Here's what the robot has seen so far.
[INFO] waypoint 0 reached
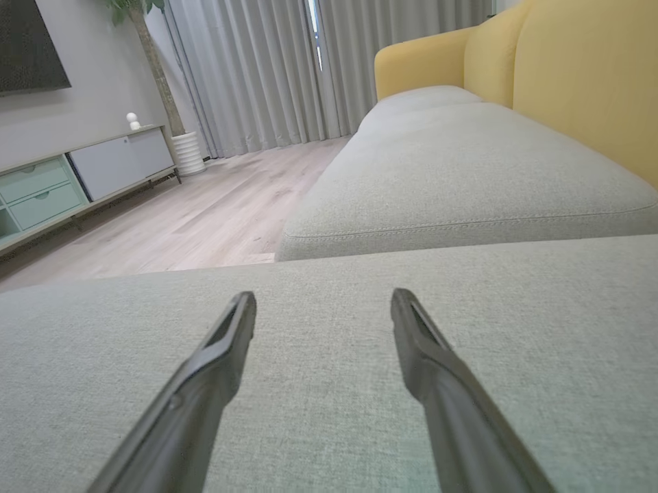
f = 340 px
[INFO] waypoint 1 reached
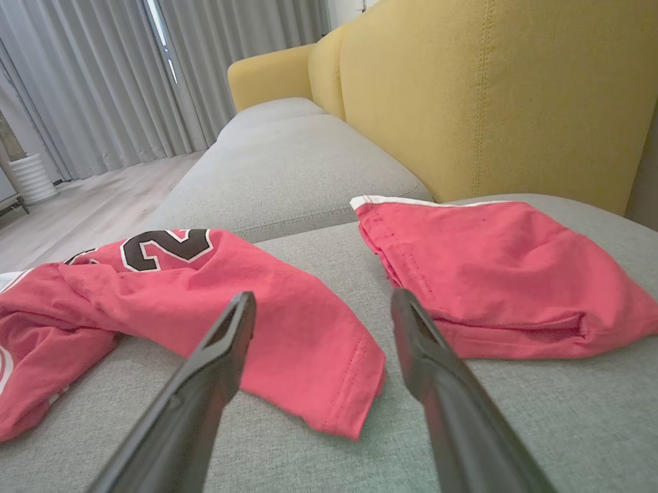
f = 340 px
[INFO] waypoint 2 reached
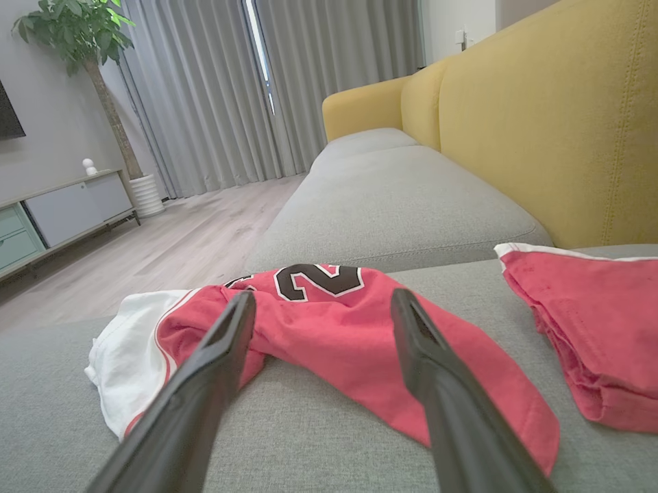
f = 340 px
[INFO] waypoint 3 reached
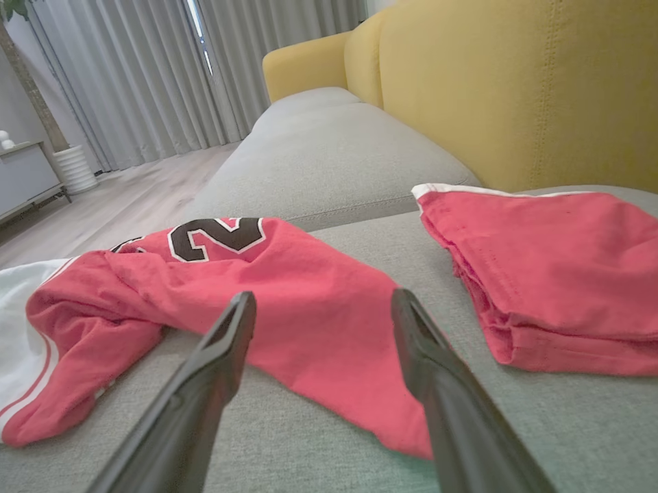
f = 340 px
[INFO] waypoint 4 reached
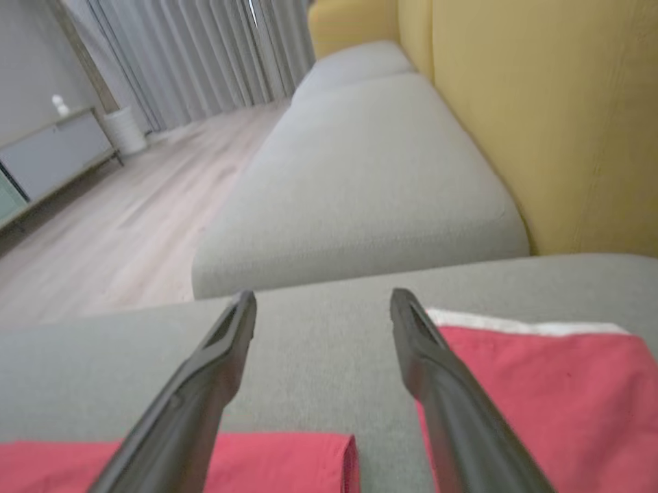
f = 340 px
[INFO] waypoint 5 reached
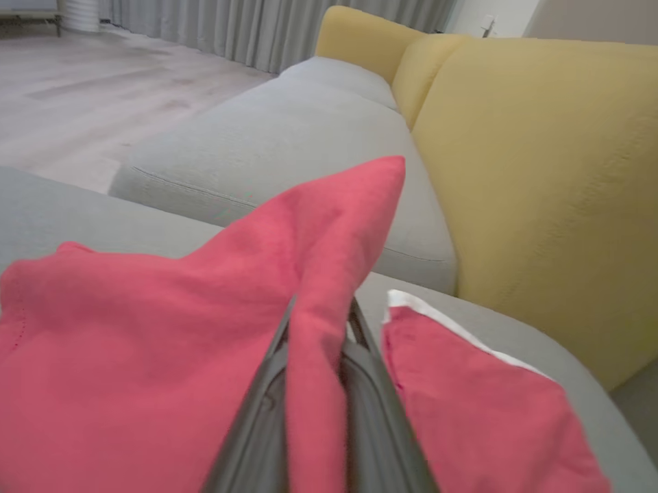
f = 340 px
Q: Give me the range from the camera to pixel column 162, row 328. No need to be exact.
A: Around 11cm.
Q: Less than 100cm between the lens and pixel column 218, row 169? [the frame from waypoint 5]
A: yep
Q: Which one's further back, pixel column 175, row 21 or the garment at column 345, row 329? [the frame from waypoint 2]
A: The more distant is pixel column 175, row 21.
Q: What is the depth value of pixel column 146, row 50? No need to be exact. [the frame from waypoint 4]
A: Approximately 330cm.
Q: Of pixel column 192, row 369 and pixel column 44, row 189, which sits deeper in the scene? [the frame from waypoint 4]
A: It would be pixel column 44, row 189.
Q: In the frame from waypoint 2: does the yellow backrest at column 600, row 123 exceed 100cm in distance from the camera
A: nope
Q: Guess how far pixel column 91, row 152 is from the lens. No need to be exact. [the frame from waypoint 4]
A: Around 249cm.
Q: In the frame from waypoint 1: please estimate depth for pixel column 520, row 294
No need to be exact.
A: It's roughly 20cm from the lens.
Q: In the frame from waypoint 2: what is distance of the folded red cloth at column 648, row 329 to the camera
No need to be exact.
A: It's roughly 19cm from the lens.
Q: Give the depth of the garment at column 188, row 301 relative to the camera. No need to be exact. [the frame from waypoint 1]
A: The camera is 20cm from the garment at column 188, row 301.
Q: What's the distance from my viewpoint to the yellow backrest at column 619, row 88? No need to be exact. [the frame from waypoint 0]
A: 59cm, roughly.
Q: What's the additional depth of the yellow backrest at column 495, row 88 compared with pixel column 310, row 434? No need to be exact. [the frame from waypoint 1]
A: 31cm behind.
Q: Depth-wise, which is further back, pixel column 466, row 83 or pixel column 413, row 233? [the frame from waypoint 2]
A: Pixel column 466, row 83 lies farther out.
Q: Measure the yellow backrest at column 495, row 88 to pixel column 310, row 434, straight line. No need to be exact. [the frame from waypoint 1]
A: Around 50cm.
